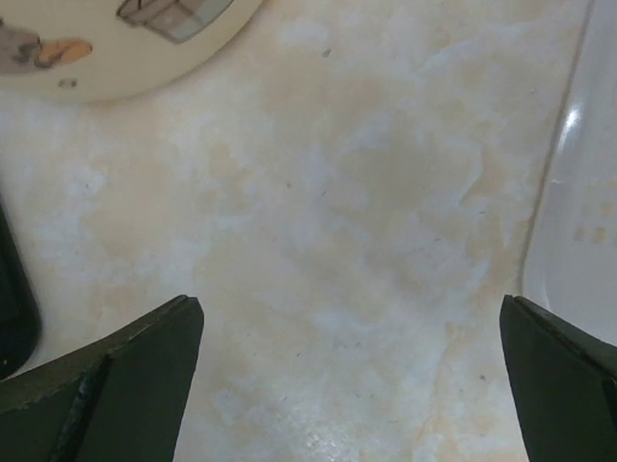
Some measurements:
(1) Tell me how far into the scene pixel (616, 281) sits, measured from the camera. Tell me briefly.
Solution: That's 0.216 meters.
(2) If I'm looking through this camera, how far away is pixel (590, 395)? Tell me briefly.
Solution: Pixel (590, 395) sits about 0.089 meters away.
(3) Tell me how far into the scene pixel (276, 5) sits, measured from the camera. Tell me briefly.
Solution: Estimated at 0.252 meters.
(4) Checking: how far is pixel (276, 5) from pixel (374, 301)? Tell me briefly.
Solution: Somewhere around 0.147 meters.
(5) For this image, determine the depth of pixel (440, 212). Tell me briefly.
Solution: Its depth is about 0.233 meters.
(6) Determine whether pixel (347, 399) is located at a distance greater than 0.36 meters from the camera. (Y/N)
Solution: N
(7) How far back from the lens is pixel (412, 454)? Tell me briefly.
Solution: The camera is 0.233 meters from pixel (412, 454).
